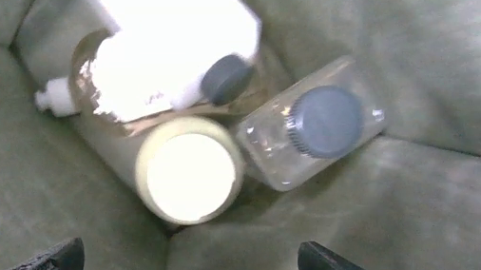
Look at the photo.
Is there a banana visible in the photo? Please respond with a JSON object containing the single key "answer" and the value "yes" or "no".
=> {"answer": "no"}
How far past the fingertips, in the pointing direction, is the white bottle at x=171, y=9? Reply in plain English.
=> Something like 7 inches.
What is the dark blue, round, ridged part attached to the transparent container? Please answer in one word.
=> Cap
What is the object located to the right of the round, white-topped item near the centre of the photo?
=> A clear bottle
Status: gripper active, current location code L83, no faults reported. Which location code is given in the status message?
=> The location code given is L83.
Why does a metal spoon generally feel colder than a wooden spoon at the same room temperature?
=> Metal conducts heat away from the hand more quickly than wood does.
